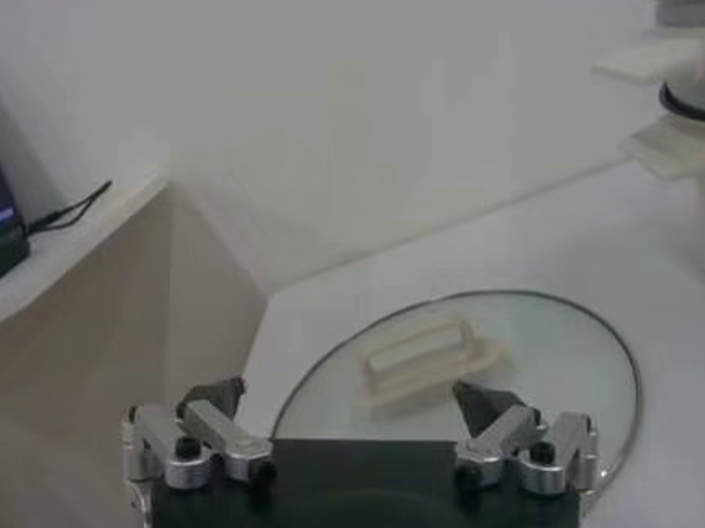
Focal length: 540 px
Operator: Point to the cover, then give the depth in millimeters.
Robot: (556, 383), 382 mm
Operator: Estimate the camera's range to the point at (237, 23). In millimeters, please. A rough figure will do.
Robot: 597 mm.
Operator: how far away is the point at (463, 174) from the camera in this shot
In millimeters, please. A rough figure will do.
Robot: 658 mm.
